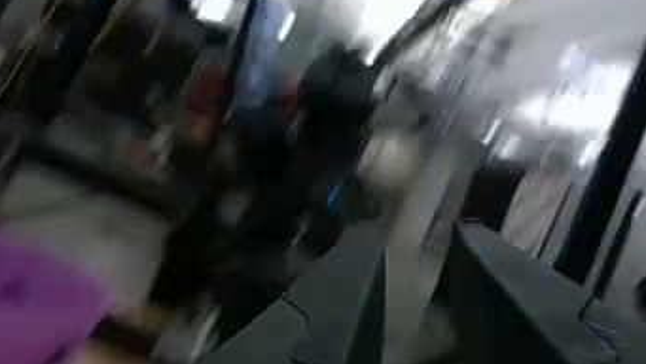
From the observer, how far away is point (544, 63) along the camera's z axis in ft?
12.427

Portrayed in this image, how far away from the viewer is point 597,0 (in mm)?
3553

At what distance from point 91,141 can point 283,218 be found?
0.732 metres

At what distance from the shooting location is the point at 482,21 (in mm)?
3843

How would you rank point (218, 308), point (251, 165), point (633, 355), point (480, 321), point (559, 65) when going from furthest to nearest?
point (559, 65) > point (218, 308) > point (251, 165) > point (480, 321) > point (633, 355)

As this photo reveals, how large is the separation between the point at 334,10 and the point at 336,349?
423.3 centimetres

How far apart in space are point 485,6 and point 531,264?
4.014 m

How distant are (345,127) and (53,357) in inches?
11.66

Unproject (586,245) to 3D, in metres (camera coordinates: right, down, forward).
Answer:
(0.341, 0.082, 0.778)

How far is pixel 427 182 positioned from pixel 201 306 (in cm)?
330.5

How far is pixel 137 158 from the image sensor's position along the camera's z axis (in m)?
1.174

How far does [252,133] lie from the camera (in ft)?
1.804

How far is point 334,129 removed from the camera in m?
0.562

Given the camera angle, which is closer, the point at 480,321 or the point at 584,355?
the point at 584,355

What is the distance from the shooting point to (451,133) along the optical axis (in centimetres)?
401.4

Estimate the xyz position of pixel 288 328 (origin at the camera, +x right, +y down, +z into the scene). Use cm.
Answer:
(-0.4, 1.6, 6.8)

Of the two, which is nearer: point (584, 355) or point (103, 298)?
point (584, 355)

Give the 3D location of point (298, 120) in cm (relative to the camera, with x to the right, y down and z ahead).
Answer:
(-2.1, -5.6, 55.1)

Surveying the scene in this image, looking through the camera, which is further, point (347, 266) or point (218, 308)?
point (218, 308)

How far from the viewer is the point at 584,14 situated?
3617mm

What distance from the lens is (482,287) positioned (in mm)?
84

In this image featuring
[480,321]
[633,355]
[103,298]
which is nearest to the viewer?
[633,355]

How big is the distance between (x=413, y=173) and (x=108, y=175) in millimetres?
3176
